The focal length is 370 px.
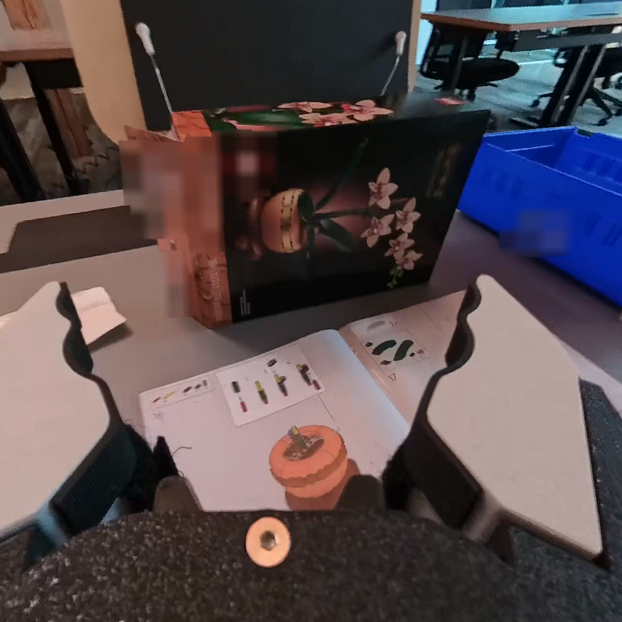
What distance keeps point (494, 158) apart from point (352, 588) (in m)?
0.54

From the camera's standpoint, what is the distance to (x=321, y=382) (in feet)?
1.08

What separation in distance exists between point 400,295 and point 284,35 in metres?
0.29

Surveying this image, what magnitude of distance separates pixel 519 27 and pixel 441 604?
8.366 ft

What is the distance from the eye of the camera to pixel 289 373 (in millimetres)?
334

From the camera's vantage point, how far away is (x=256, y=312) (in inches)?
14.84

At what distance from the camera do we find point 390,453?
0.29 metres

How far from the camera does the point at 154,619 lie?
4.4 centimetres

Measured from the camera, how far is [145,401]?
300 mm

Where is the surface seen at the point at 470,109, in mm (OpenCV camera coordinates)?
(128, -166, 308)

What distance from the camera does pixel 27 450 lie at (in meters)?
0.06

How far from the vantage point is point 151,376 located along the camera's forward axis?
0.32 meters

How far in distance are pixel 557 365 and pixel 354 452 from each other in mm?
220

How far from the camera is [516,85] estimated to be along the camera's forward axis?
4028 mm

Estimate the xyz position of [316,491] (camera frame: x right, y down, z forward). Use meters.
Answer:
(0.001, 0.124, 0.265)

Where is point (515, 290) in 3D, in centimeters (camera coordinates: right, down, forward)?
(22.9, -2.6, 45.0)
